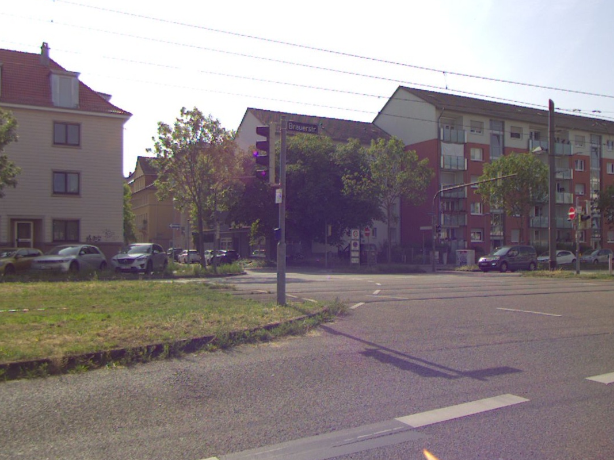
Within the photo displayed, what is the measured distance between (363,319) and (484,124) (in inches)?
2086

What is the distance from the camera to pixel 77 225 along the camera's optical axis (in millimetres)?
36709

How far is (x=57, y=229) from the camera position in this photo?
120 ft

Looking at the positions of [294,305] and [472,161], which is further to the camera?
[472,161]

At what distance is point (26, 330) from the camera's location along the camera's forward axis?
289 inches

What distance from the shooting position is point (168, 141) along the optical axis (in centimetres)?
2868

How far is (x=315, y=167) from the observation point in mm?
43493

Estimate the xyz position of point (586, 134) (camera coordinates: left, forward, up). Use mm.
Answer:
(-32326, 65915, 10589)

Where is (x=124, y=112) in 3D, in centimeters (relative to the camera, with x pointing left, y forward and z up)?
(1221, 3789, 750)

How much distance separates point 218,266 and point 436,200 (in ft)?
100

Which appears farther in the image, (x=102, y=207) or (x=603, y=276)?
(x=102, y=207)

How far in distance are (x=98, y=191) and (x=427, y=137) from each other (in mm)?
31743

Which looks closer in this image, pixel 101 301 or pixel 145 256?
pixel 101 301

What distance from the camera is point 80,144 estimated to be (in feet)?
121

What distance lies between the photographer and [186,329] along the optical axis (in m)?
7.60

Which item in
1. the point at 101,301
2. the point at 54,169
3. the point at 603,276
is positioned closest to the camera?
the point at 101,301

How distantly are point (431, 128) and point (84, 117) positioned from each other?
105 feet

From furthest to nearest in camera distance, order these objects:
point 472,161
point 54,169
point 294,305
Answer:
point 472,161, point 54,169, point 294,305

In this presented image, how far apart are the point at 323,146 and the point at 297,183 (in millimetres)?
4867

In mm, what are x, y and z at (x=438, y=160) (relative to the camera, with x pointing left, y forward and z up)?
(-12648, 54821, 6512)

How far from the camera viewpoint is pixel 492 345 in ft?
25.3

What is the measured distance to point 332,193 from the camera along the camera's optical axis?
140 ft

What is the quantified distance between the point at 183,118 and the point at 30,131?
11676 millimetres
